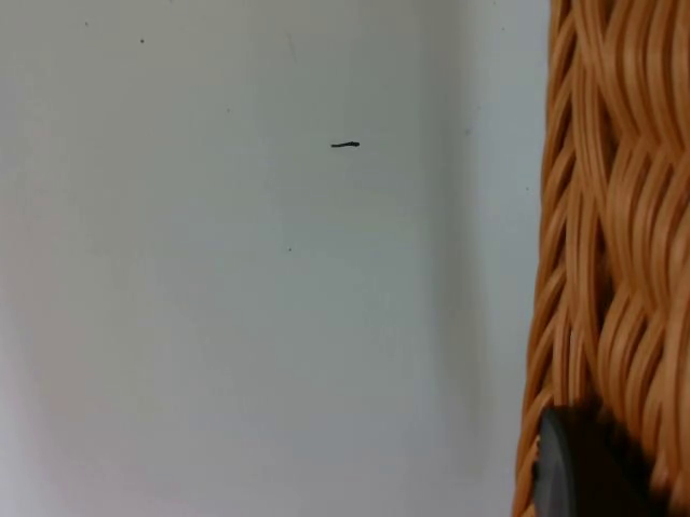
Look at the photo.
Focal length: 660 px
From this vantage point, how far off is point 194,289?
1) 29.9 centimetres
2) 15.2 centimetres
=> 1
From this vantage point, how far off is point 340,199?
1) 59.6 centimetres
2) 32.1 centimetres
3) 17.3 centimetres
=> 2
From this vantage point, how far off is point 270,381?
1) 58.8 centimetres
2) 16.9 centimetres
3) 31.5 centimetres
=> 3
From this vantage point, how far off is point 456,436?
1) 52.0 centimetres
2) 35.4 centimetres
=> 2
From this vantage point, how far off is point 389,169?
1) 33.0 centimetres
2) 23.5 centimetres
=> 1
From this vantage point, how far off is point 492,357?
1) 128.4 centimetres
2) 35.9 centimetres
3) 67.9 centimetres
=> 2
